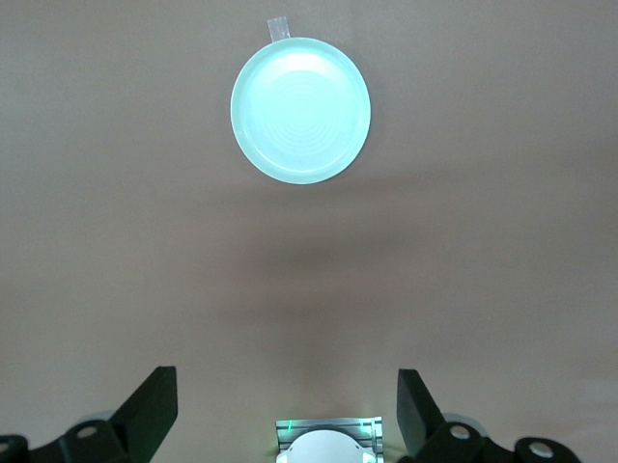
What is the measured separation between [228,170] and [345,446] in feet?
1.713

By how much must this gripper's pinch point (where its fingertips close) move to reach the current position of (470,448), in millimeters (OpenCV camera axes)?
(52, -6, -67)

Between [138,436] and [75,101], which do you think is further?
[75,101]

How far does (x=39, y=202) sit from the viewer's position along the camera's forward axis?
1.832ft

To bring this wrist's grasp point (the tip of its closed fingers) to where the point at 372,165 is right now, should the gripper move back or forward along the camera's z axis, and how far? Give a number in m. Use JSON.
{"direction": "forward", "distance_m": 0.351}

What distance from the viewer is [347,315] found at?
1.974 feet

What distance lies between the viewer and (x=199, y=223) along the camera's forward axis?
558mm

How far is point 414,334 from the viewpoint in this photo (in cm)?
60.8

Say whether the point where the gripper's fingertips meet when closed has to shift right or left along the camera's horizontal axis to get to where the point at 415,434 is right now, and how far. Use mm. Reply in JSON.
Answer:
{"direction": "right", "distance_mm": 44}

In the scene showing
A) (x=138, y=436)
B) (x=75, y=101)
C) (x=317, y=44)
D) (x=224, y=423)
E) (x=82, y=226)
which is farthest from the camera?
(x=224, y=423)

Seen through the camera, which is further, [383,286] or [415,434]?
[383,286]

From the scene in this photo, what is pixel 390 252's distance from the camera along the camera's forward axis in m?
0.560

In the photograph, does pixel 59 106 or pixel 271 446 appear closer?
pixel 59 106

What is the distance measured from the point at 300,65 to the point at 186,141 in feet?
0.608

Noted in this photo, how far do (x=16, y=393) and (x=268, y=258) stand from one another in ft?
1.811

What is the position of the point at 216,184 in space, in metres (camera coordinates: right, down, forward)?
(-0.136, -0.073, 0.536)

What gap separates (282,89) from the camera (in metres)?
0.484

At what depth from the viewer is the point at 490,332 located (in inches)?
23.64

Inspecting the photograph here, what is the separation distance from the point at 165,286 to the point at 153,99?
0.933 feet

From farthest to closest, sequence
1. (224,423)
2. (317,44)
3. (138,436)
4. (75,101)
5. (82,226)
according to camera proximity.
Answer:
(224,423), (82,226), (75,101), (317,44), (138,436)

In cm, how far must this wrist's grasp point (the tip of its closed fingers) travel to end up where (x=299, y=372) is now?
51.0

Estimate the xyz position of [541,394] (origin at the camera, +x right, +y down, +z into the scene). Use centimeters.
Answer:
(39.4, 27.3, 63.8)

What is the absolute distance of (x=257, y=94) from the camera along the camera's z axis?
487 millimetres

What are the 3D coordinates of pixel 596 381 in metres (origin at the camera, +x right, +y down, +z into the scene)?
(0.478, 0.246, 0.624)

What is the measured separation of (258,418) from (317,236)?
0.373 meters

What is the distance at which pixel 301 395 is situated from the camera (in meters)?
0.662

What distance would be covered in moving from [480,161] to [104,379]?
720 millimetres
